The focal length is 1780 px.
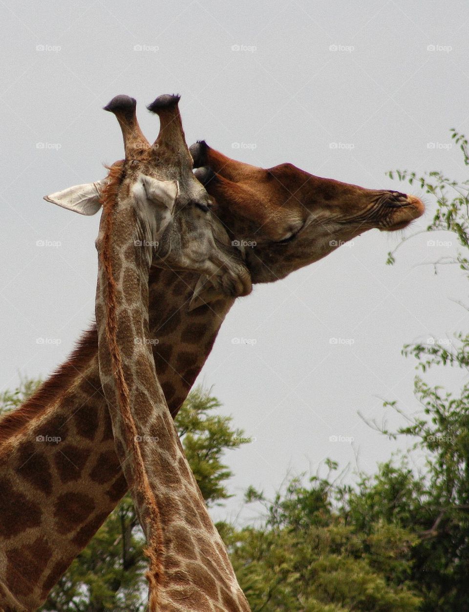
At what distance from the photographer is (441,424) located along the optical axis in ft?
73.0

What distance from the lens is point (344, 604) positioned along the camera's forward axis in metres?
19.3

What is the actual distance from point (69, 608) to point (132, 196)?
886 centimetres

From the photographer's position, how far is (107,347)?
711 centimetres

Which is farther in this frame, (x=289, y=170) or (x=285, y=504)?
(x=285, y=504)

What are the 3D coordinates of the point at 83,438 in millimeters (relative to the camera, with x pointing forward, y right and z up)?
(8242, -701, -614)

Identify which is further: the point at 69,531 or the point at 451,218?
the point at 451,218

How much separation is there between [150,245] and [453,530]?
625 inches

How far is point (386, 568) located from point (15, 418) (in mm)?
14281

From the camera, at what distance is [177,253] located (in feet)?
26.9

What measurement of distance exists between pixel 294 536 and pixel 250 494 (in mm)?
1792

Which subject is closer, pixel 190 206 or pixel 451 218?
pixel 190 206

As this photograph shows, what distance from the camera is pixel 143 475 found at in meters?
6.49

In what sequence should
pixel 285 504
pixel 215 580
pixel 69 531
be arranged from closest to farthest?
pixel 215 580, pixel 69 531, pixel 285 504

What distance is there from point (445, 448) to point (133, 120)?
1427 centimetres

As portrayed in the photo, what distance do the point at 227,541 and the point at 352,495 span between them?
6.49 meters

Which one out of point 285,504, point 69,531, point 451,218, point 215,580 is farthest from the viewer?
point 285,504

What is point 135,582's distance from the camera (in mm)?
16187

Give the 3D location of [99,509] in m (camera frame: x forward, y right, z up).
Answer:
(8.28, -0.63, -0.95)

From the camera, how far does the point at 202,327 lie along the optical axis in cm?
920

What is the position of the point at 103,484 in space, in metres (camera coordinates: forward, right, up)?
(8.29, -0.61, -0.83)

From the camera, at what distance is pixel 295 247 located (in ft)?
30.7

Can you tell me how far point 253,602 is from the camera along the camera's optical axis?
16359mm
